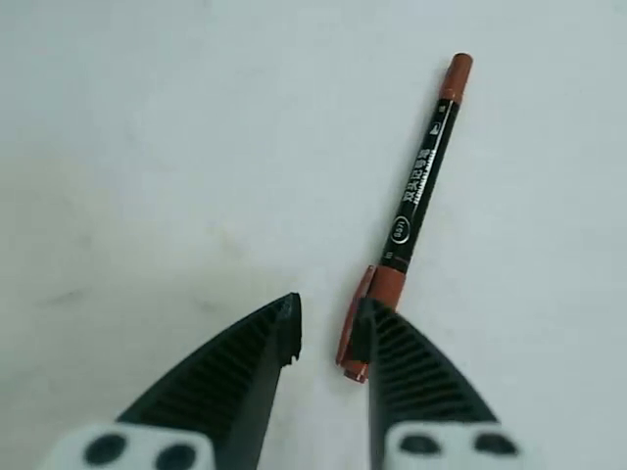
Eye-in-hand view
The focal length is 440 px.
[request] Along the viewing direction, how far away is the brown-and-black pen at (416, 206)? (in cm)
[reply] 17.4 cm
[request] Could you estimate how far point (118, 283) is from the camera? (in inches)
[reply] 6.6 in
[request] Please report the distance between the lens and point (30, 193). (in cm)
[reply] 17.2 cm
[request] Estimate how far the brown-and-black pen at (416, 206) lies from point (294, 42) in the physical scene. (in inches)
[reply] 3.6 in
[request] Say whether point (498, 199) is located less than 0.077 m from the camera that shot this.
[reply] no
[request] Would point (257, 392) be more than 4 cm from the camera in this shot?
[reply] yes
